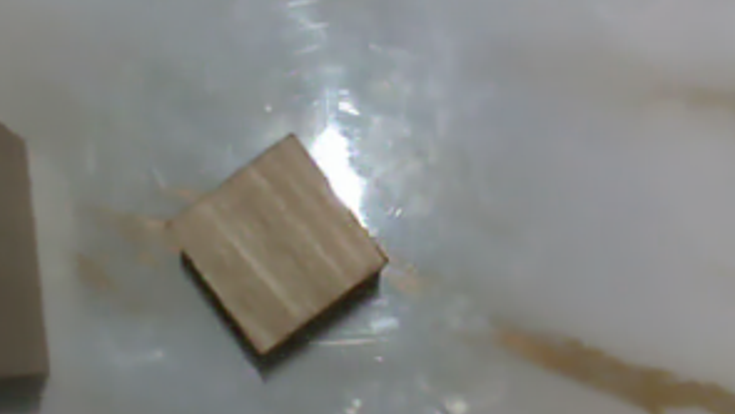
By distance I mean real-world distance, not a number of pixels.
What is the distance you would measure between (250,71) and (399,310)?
59 mm

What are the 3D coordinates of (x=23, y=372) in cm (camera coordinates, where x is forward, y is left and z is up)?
(20.6, 6.5, -3.1)

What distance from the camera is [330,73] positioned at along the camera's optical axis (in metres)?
0.239

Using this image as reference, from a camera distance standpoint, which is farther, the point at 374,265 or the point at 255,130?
the point at 255,130

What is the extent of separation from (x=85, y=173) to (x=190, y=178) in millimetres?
22

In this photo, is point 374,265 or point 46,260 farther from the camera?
point 46,260

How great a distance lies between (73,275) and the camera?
0.229 m

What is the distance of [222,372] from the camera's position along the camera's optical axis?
228mm

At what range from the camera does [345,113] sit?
0.237 metres

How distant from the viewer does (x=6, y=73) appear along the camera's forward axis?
0.770 feet

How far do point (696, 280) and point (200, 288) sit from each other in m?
0.101

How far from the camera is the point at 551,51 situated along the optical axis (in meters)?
0.242

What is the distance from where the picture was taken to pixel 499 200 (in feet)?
0.776

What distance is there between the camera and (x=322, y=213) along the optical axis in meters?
0.205

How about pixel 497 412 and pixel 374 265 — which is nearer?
pixel 374 265

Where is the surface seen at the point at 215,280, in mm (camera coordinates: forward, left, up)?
(203, 28, -13)

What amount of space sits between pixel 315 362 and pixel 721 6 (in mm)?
112

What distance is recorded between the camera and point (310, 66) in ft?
0.783

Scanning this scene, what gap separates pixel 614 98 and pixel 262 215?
0.270 feet

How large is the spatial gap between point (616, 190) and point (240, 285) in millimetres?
84

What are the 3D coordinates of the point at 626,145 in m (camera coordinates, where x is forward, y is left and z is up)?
(0.240, -0.053, 0.012)
